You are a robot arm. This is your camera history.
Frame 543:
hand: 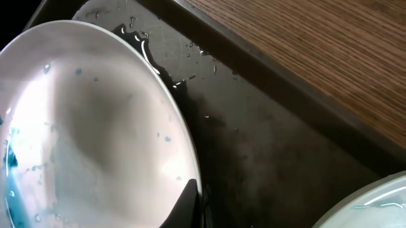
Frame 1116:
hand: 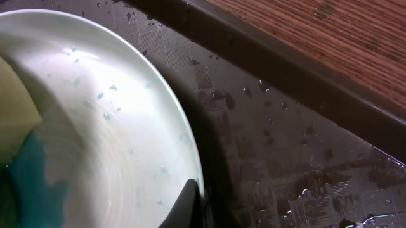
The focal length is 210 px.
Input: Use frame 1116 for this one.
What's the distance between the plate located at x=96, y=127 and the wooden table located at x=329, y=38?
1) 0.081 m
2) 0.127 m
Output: 2
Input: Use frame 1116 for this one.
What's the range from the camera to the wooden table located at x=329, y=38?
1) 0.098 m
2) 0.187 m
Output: 1
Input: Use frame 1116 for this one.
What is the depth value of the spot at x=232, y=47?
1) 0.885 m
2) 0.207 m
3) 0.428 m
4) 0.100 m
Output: 4
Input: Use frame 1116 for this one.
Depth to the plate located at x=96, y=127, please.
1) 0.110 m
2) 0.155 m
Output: 1
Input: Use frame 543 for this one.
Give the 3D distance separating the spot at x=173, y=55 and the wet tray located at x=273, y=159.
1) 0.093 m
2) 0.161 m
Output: 1
